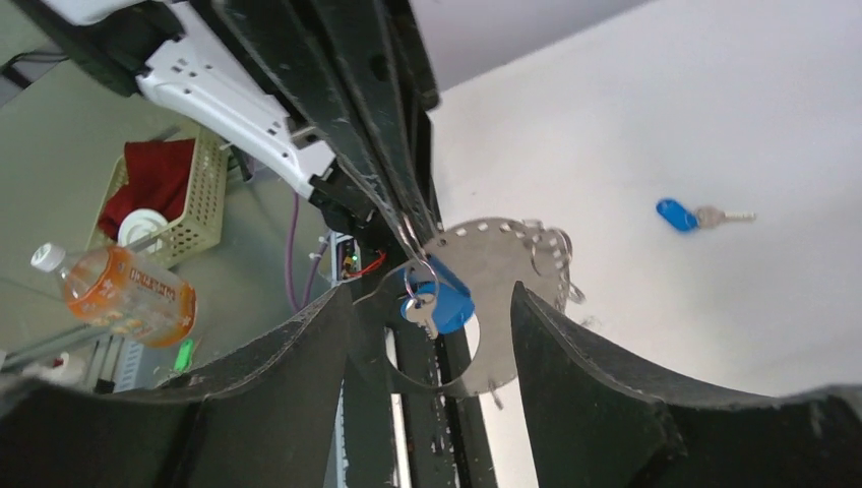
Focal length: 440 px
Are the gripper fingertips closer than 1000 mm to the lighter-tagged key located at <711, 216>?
Yes.
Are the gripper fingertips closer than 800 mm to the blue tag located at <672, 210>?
Yes.
